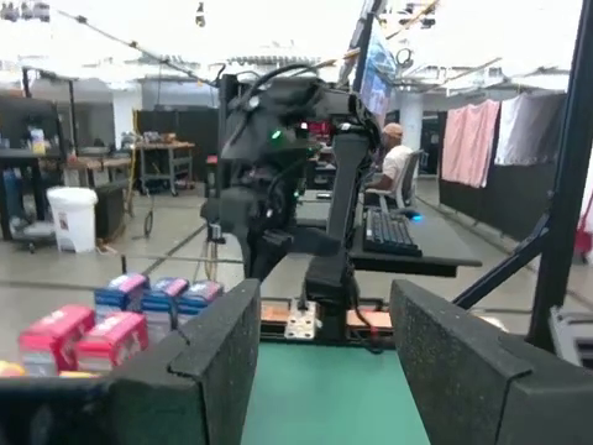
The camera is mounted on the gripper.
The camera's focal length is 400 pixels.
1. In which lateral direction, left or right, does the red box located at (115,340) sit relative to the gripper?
Left
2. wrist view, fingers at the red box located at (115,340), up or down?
Down
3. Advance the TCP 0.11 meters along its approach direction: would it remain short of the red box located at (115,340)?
Yes
